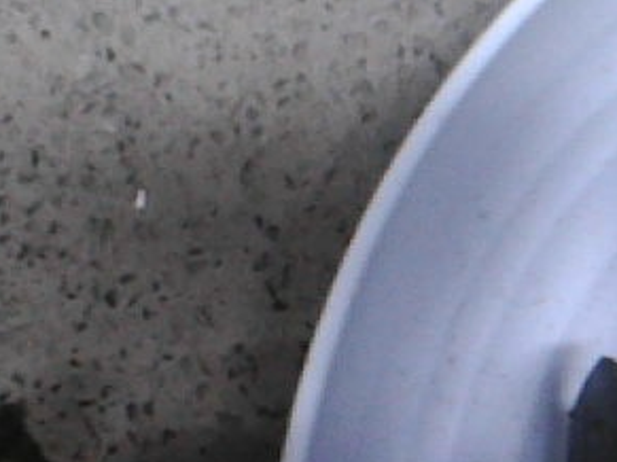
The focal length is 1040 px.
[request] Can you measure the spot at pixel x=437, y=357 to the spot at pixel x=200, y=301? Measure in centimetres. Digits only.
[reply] 3.6
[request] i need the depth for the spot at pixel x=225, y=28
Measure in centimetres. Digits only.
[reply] 15.6
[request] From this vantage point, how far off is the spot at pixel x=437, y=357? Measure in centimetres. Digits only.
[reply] 12.9
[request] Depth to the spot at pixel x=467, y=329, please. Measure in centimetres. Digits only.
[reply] 13.2
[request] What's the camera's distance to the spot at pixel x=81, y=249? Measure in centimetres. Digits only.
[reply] 14.7
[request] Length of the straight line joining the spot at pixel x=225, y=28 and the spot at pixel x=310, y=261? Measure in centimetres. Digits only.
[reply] 3.8
